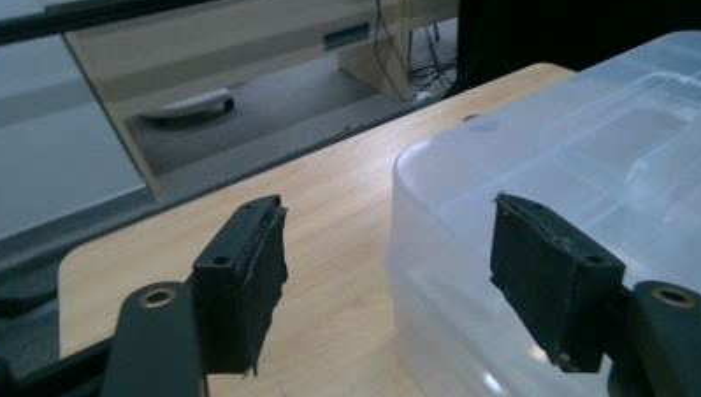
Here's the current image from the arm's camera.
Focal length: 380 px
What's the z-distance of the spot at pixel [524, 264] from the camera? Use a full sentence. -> By my estimate, the spot at pixel [524, 264] is 3.5 inches from the camera.
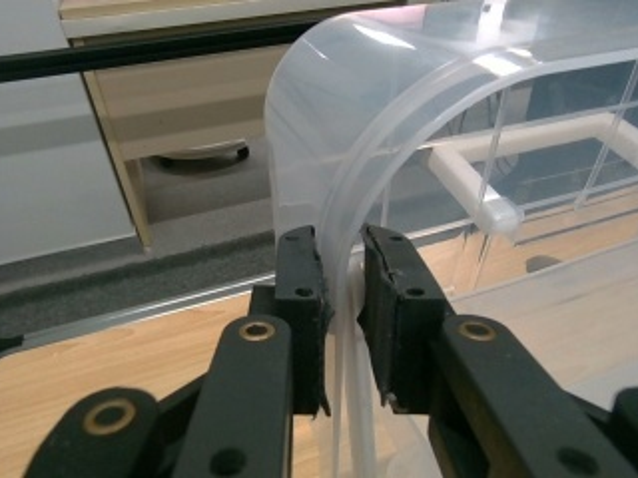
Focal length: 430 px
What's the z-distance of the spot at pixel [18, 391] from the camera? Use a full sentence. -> By my estimate, the spot at pixel [18, 391] is 13.7 inches from the camera.
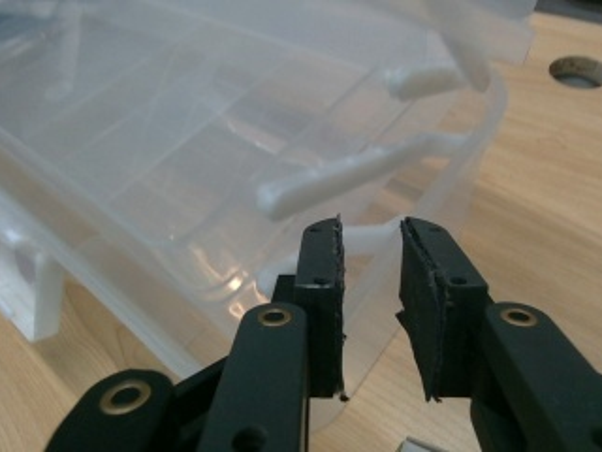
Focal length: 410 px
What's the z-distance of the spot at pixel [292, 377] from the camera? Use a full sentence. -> By my estimate, the spot at pixel [292, 377] is 2.2 inches from the camera.
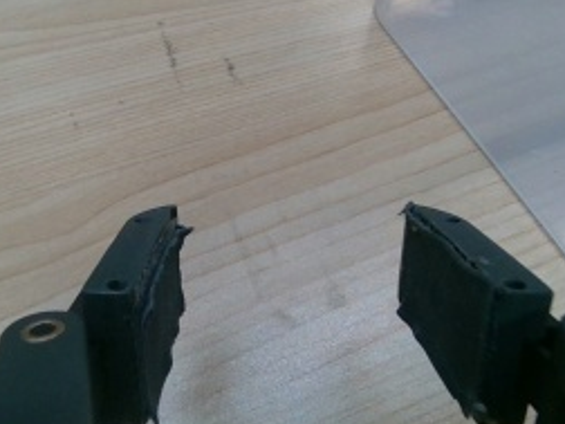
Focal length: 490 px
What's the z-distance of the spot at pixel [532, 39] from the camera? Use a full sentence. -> By my estimate, the spot at pixel [532, 39] is 8.0 inches from the camera.
